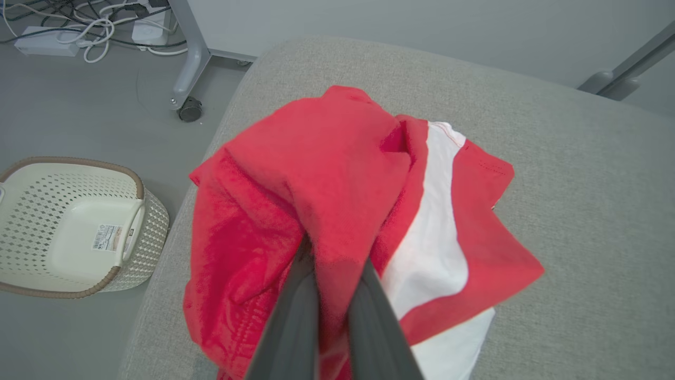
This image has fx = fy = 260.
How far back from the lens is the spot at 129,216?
40.4 centimeters
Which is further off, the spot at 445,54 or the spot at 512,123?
The spot at 445,54
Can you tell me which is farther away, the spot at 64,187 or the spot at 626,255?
The spot at 64,187
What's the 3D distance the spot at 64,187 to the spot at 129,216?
27.1 centimeters
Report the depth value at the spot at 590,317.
19.7 centimeters
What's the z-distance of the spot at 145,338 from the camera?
20.3 centimeters
